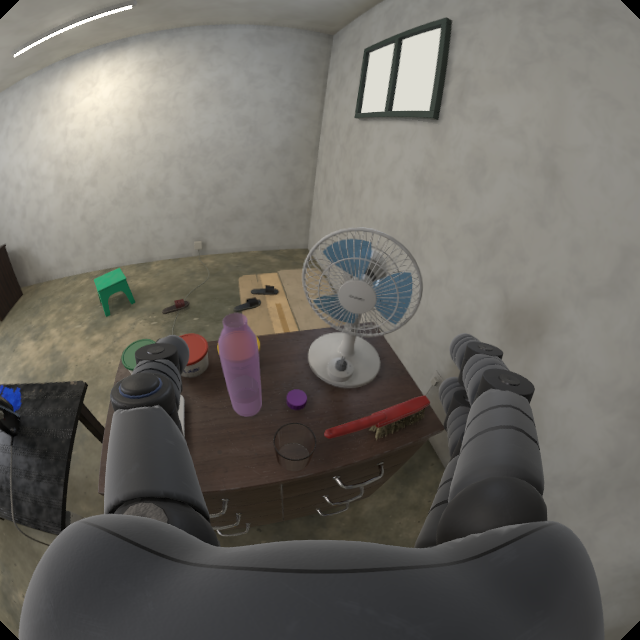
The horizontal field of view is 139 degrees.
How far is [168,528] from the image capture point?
0.031m

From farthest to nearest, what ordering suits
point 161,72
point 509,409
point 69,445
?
point 161,72 > point 69,445 > point 509,409

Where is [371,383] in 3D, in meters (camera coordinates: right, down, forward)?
(0.140, 0.173, 0.699)

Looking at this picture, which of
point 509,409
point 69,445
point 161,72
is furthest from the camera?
point 161,72

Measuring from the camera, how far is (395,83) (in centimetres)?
112.8

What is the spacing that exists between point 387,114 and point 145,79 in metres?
2.401

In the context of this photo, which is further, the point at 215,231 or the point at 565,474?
the point at 215,231

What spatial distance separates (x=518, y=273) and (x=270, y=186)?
8.575 feet

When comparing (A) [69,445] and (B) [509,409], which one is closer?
(B) [509,409]

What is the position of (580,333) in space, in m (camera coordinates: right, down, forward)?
(0.836, 0.043, 0.555)

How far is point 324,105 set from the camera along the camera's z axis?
2182mm

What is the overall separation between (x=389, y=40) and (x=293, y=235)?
7.885 feet

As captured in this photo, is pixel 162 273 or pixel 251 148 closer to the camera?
pixel 251 148

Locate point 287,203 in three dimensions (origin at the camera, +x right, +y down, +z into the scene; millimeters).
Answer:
(-374, -1342, 2834)

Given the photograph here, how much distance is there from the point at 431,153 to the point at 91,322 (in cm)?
284.7

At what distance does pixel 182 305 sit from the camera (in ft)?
6.667

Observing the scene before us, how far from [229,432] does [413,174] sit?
1.465 m

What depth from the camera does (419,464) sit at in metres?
1.245

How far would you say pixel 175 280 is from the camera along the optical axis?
240.5 cm

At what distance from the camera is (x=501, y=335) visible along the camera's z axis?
891 mm

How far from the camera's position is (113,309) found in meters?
1.937

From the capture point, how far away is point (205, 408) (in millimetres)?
573

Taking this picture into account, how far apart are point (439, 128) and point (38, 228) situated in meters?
4.093
